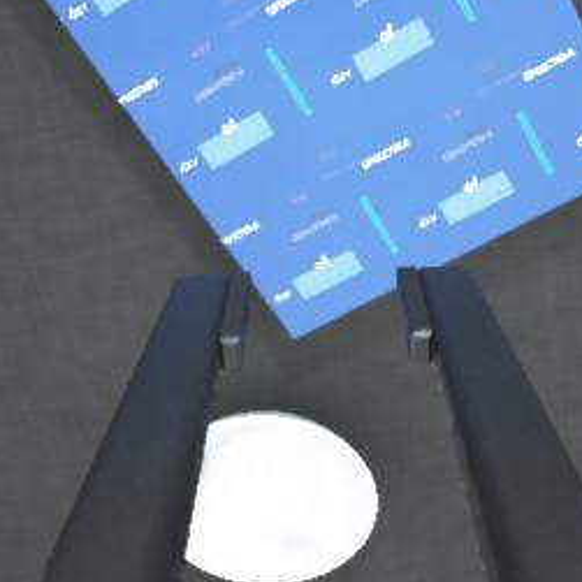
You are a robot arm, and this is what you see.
In terms of distance to the camera, which is greater: the spot at pixel (x=522, y=31) or the bowl seen at (x=279, y=499)? -> The bowl seen at (x=279, y=499)
Depth of the spot at pixel (x=518, y=233) from the viewer in millimetres? -> Around 307 millimetres
Give the depth of the spot at pixel (x=402, y=5) relative to the camera. (in millimetres) -> Around 244 millimetres
From the spot at pixel (x=200, y=17), how far is the bowl seen at (x=279, y=499) in millimetres? -> Around 246 millimetres
Work out how far the spot at pixel (x=388, y=179) is from the camera's viewpoint. (in millimetres) -> Around 279 millimetres
dist the spot at pixel (x=467, y=63) to the spot at pixel (x=518, y=233) in millimetres? -> Around 86 millimetres
